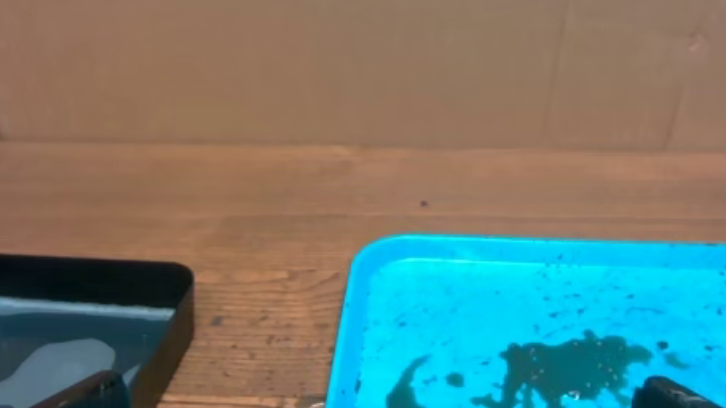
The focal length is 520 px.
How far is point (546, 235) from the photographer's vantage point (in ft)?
1.456

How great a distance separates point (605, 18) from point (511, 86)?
11.7cm

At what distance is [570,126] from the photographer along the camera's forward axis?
597 millimetres

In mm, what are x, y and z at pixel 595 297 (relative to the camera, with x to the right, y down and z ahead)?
(168, 67, 364)

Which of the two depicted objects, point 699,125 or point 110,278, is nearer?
point 110,278

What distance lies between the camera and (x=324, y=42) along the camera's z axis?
57.8cm

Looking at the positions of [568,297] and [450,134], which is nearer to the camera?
[568,297]

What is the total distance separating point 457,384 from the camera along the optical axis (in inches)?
11.76

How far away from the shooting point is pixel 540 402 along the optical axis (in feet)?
0.936

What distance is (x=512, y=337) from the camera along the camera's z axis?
33.2 cm

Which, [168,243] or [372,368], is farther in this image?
[168,243]

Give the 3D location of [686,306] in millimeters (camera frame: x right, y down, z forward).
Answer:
(228, 72, 353)

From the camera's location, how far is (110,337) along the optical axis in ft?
1.104

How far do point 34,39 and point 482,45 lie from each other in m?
0.508

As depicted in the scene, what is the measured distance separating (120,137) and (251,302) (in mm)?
387

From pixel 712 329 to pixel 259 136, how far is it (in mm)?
498

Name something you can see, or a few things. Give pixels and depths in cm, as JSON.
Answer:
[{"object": "turquoise tray", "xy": [699, 325], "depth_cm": 33.5}]

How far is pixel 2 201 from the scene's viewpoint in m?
0.517
